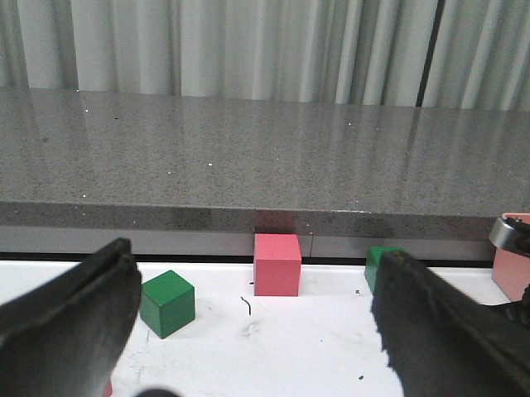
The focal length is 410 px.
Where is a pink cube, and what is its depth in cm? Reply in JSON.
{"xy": [277, 251], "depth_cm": 53.2}
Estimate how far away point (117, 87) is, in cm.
113.9
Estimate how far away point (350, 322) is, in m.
0.51
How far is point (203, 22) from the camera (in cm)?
105.0
